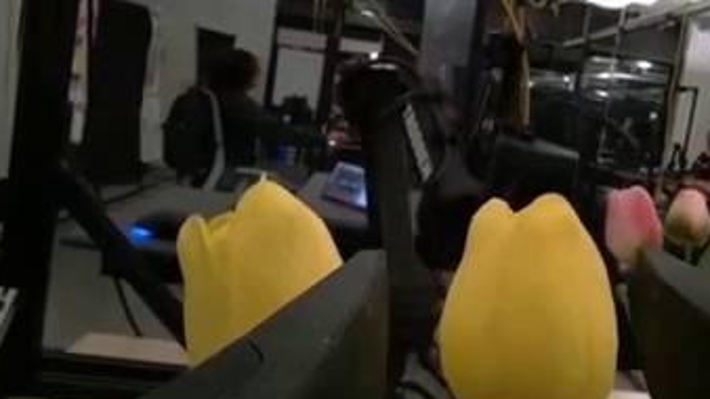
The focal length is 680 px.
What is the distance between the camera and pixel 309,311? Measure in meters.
About 0.084 m.
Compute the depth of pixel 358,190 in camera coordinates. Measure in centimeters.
About 123.4 cm.
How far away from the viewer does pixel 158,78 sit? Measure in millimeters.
About 5592 mm.
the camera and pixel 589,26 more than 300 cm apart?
Yes.
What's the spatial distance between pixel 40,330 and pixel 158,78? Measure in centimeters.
About 512.7 cm.
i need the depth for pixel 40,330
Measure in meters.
About 0.732 m.
